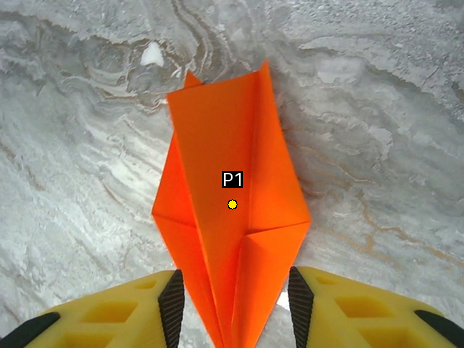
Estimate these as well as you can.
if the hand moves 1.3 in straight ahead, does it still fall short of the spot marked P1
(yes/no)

Yes.

